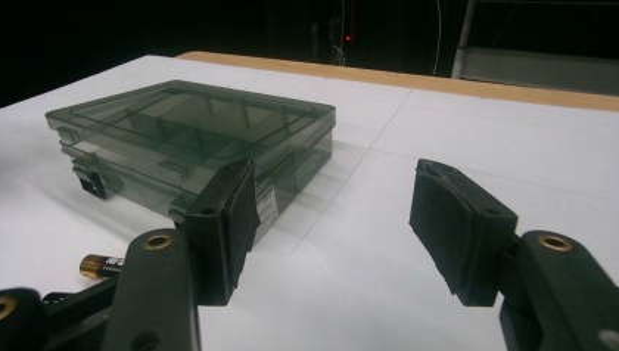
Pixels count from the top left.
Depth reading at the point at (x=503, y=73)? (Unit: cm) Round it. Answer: 140
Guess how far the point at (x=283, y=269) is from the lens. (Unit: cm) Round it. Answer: 20
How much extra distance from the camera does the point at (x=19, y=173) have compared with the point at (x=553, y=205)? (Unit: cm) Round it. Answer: 8
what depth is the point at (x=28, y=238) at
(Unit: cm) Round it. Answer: 23
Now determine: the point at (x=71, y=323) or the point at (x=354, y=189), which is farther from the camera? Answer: point at (x=354, y=189)
